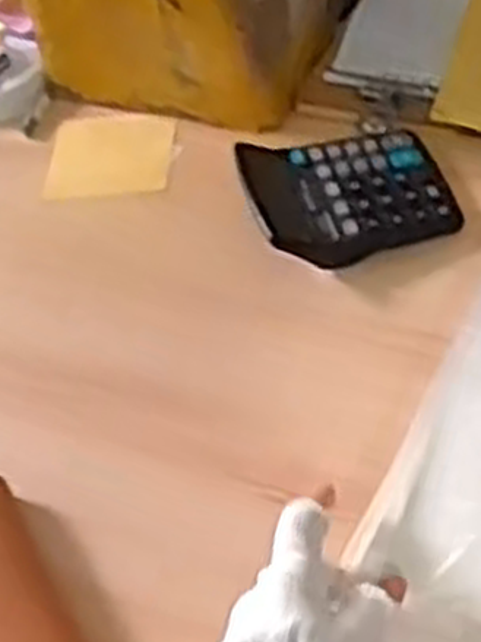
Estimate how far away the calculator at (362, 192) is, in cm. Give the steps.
Opposite edges: (251, 206), (452, 190)
True size: about 14.7 cm
Apparent size = sqrt((452 - 251)^2 + (206 - 190)^2) = 202 px
Focal length: about 1170 px
Distance from the camera = focal length * true size / apparent size = 1170 * 14.7 / 202 = 85.1 cm
